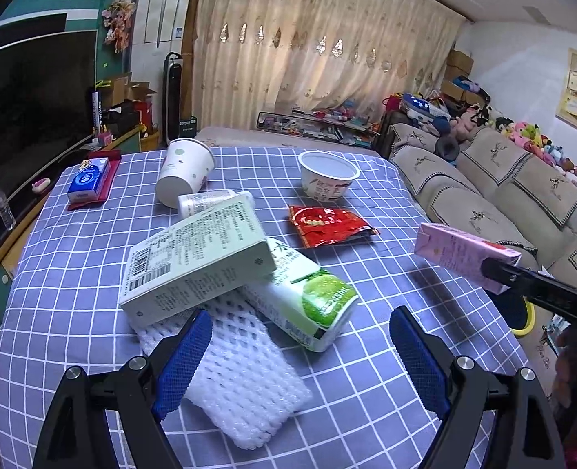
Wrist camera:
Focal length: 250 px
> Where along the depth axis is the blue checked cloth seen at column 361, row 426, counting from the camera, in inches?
5.5
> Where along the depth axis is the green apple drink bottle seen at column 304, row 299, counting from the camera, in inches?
6.5
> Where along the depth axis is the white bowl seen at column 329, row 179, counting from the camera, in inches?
13.0
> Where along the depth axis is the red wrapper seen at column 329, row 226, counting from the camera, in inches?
11.7
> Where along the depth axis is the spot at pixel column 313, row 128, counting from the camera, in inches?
93.8
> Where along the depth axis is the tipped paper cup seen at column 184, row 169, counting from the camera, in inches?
11.1
